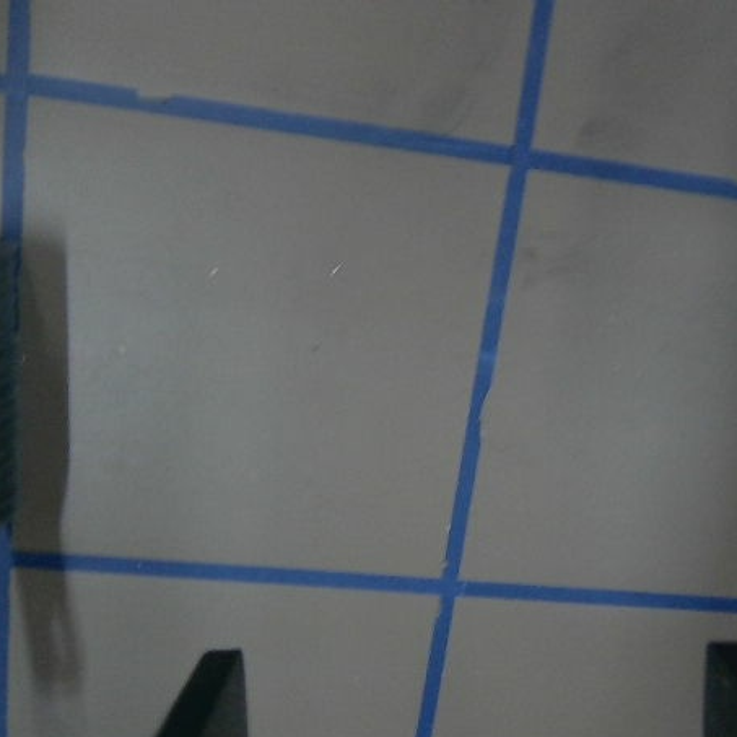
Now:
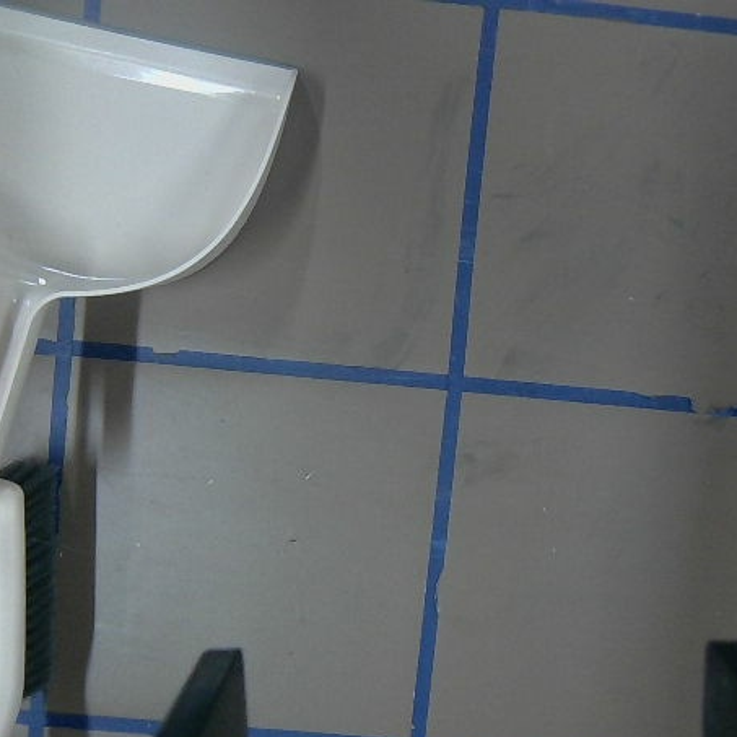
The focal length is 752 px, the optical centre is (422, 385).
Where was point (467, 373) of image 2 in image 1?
[536, 144]
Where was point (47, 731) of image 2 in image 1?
[15, 572]
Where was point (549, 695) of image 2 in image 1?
[602, 527]
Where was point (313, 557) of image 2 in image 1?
[340, 368]
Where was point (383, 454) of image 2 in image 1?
[429, 244]
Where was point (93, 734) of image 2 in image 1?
[71, 576]
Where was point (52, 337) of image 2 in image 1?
[1, 67]
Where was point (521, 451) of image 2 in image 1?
[593, 247]
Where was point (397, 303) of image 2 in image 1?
[455, 48]
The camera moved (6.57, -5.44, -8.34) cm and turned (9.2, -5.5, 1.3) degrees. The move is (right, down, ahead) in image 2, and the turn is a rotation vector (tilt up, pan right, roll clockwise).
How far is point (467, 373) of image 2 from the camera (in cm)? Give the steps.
Match in image 1: (536, 144)
Lens distortion: small
Without the rotation = (536, 144) rotated by (-9.2, 5.5, -1.3) degrees = (601, 265)
Shift in x = 601 - 467 = 134 px
Pixels from centre = 601 - 422 = 179 px
Depth = (focal length × move right - pixels from centre × move ahead) / shift = (752 × 6.57 - 179 × (-8.34)) / 134 = (4940.64 - (-1492.86)) / 134 = 6433.5 / 134 = 48.0 cm
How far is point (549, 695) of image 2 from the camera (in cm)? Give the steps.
Match in image 1: (602, 527)
Lens distortion: small
Without the rotation = (602, 527) rotated by (-9.2, 5.5, -1.3) degrees = (696, 658)
Shift in x = 696 - 549 = 147 px
Pixels from centre = 696 - 422 = 274 px
Depth = (focal length × move right - pixels from centre × move ahead) / shift = (752 × 6.57 - 274 × (-8.34)) / 147 = (4940.64 - (-2285.16)) / 147 = 7225.8 / 147 = 49.2 cm
